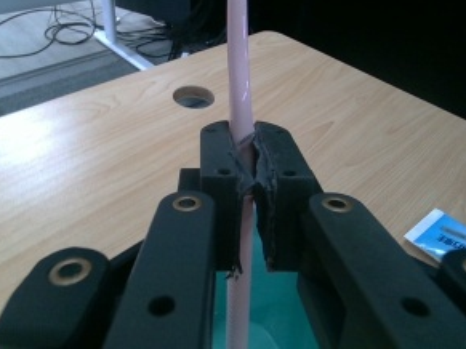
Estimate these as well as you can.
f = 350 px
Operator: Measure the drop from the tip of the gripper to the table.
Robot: Around 0.143 m.
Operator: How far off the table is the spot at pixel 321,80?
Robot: Around 0.000 m.
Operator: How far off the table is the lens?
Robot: Around 0.223 m.
